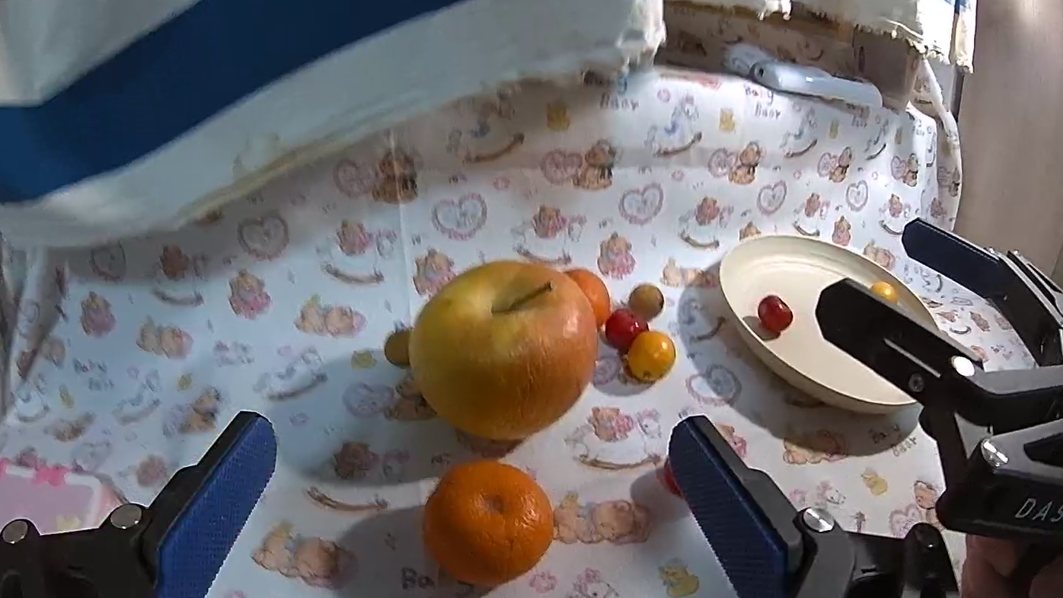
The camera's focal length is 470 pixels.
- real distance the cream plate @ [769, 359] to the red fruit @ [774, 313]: 0.049 metres.
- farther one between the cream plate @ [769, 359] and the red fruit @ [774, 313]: The red fruit.
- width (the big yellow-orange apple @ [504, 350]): 0.084 metres.
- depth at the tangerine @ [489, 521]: 0.148 metres.
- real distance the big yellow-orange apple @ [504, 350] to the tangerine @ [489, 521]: 0.066 metres.
